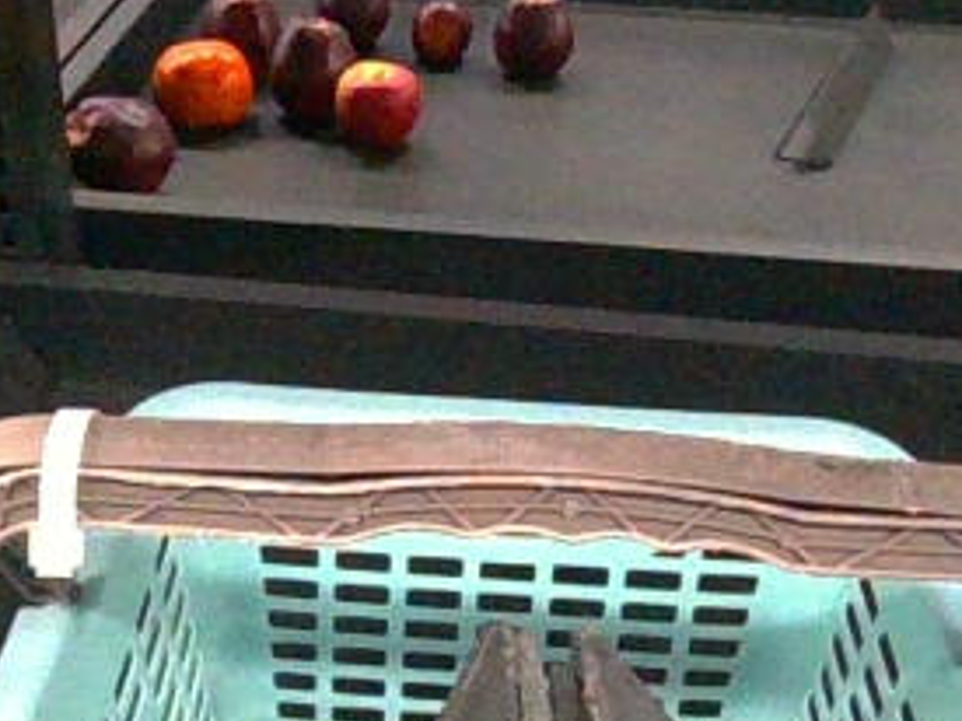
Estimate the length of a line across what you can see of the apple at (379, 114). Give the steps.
Actual size ~ 7.5 cm
Edges: (379, 61), (379, 148)
Size in pixels = 148 - 61 = 87 px
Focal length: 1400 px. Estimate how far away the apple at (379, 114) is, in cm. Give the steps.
Distance from the camera = focal length * actual size / size in pixels = 1400 * 7.5 / 87 = 120.7 cm
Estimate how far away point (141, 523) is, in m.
0.293
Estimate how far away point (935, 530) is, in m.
0.287
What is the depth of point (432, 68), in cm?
139.5
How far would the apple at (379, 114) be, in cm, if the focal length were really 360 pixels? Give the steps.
Distance from the camera = focal length * actual size / size in pixels = 360 * 7.5 / 87 = 31.0 cm
